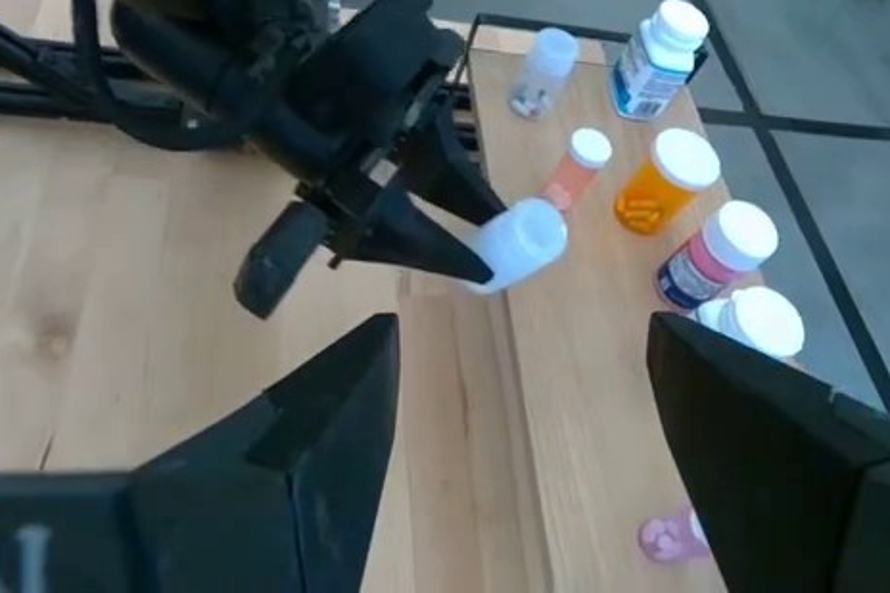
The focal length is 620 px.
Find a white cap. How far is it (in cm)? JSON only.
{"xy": [683, 154], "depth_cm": 39.1}
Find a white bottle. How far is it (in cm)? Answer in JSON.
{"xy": [653, 68], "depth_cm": 44.8}
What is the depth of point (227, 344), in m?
0.470
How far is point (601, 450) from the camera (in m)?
0.342
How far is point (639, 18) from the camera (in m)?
2.176
